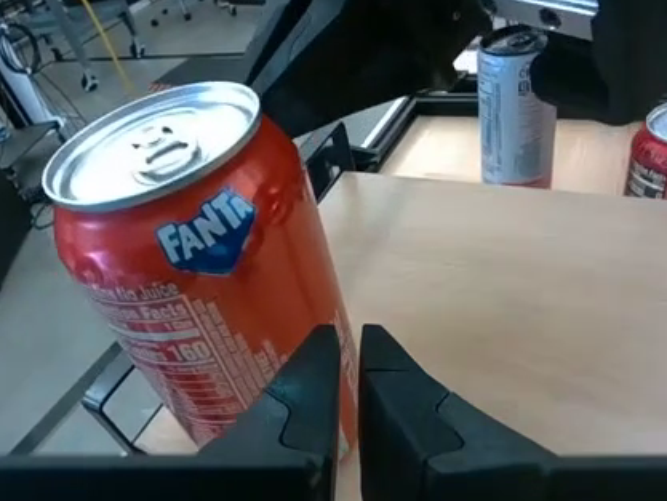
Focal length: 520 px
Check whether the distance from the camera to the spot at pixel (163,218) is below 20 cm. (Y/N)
Y
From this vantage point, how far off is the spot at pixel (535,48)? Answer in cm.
37.7
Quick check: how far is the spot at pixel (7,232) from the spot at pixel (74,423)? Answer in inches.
45.1
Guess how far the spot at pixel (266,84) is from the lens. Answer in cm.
16.4
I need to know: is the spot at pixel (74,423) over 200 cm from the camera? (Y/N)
N
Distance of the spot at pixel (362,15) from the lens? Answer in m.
0.157
